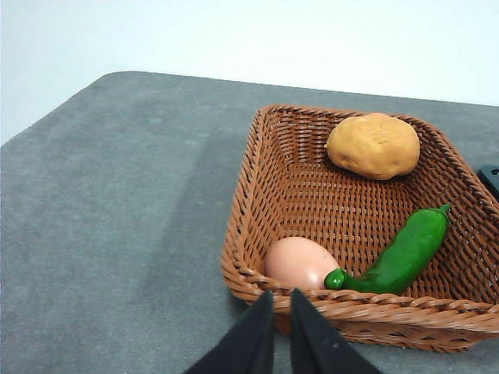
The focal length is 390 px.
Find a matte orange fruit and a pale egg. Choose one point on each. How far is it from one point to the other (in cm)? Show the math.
Matte orange fruit: at (374, 146), depth ≈ 37.8 cm
Pale egg: at (300, 262), depth ≈ 24.4 cm
Gap in the image plane ≈ 12.2 cm
Depth gap = 37.8 - 24.4 = 13.4 cm
Total distance = sqrt(gap in the image plane^2 + depth gap^2) = sqrt(12.2^2 + 13.4^2) = 18.1 cm
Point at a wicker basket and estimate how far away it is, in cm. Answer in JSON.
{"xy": [258, 171], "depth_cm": 31.0}
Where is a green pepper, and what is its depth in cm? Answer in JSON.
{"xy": [402, 255], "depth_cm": 27.7}
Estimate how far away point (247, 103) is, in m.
0.623
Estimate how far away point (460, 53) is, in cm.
69.6
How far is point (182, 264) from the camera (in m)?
0.299
